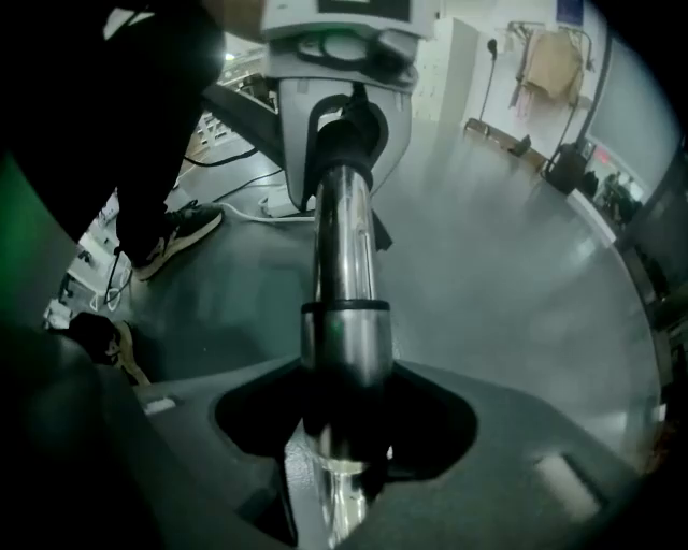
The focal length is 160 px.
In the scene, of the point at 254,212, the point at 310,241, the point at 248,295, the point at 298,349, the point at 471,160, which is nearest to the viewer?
the point at 298,349

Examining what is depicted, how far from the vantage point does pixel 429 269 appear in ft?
0.844

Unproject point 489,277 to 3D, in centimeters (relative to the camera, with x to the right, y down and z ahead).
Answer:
(26.6, 0.6, 24.5)

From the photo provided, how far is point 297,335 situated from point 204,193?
0.638 m

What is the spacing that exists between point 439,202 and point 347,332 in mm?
417

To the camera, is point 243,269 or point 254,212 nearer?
point 243,269

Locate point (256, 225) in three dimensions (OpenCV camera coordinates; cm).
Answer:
(-20.1, -11.1, 32.8)

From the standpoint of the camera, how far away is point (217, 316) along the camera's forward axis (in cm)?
22.3

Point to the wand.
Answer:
(344, 248)

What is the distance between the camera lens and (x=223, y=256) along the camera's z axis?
0.288 m

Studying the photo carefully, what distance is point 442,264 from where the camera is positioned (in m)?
0.261

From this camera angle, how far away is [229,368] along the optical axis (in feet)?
0.595

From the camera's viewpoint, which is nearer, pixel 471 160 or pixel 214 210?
pixel 214 210

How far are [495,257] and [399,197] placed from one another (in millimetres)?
255

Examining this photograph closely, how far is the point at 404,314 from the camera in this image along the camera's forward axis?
0.723 feet

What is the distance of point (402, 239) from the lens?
29.3cm

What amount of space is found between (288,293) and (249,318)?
0.233 ft

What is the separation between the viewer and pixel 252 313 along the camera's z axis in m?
0.225
